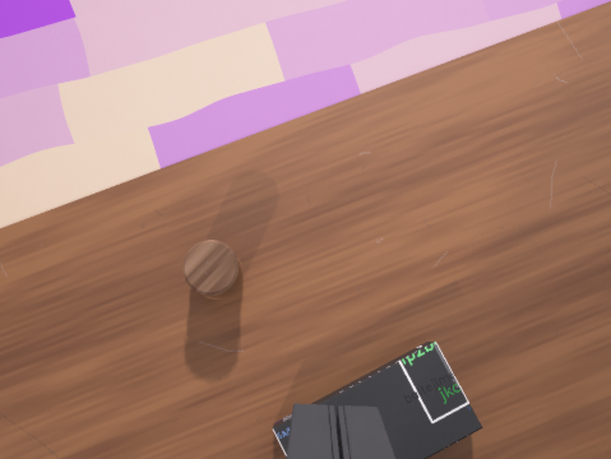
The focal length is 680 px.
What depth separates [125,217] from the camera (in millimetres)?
327

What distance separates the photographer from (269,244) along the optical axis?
0.33 m

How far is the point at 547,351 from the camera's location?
1.047 feet

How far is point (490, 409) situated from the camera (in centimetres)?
31.4

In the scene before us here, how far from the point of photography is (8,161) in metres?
0.33

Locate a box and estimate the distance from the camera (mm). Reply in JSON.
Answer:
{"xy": [408, 404], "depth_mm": 292}

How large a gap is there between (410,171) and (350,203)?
0.03m

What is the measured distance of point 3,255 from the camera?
1.060 ft

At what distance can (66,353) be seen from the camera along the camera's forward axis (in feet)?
1.03

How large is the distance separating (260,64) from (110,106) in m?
0.08

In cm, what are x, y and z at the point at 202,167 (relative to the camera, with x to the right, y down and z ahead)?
(-5.0, -3.0, 33.2)

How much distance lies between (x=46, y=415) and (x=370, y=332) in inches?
6.10

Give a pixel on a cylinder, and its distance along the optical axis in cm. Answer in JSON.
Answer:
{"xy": [213, 269], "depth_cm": 29.4}

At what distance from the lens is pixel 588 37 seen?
0.35 m

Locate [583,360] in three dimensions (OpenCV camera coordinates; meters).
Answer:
(0.130, 0.061, 0.319)

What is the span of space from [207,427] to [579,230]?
20.0cm
